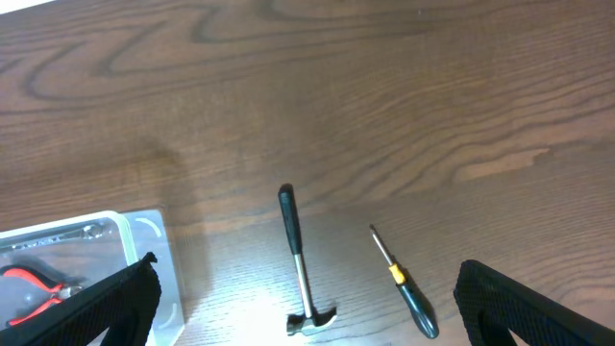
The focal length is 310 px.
Q: Report the point-to-point distance between point x=51, y=208 and point x=516, y=232. In centimeters, please.
A: 61 cm.
Q: What's the depth to point x=273, y=219? In centimeters, please.
A: 40 cm.
Q: Work out how far point x=51, y=208 is from the camera's viewpoint. In centimeters, please.
A: 42 cm.
Q: Depth of point x=593, y=166 from the viewer? In centimeters, please.
A: 38 cm.
Q: what depth is point x=516, y=232 at
In centimeters, please.
A: 38 cm.
Q: how far point x=407, y=234 from point x=531, y=83
In centimeters, please.
A: 24 cm.
Q: What depth does the camera see point x=531, y=83 at? In centimeters, please.
A: 38 cm.
